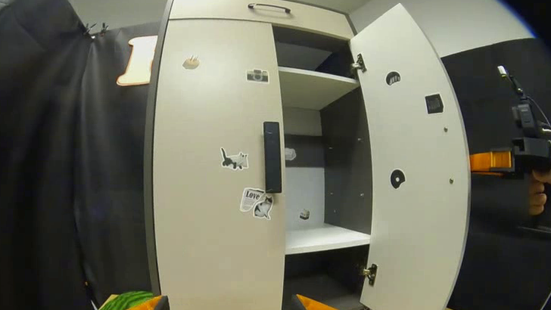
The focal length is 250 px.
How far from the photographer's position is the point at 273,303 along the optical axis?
16.23 inches

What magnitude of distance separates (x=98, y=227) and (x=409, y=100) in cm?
102.4

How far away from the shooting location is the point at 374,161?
54.1cm

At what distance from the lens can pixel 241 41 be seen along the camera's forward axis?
489mm

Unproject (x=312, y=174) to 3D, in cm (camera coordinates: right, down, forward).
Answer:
(12.2, 6.8, 77.7)

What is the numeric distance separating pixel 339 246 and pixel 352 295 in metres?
0.221

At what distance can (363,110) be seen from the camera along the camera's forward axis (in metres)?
0.580

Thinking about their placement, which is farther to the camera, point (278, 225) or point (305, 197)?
point (305, 197)

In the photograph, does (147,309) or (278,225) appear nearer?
(147,309)

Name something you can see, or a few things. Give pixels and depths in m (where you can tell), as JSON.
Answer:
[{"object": "drawer", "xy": [269, 11]}, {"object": "green striped ball", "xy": [122, 303]}, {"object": "shelves", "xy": [325, 240], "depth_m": 0.525}, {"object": "shoe cabinet", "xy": [231, 4]}, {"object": "black handle", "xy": [272, 156], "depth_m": 0.421}]

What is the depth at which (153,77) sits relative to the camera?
1.356 feet

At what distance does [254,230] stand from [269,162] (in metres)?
0.143

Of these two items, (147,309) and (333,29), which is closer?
(147,309)

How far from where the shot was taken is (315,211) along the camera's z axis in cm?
77.4

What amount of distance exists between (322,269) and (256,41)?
0.794 metres

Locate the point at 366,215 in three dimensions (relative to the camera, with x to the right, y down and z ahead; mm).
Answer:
(236, 160, 566)

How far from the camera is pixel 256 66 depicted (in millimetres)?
483

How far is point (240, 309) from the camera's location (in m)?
0.389
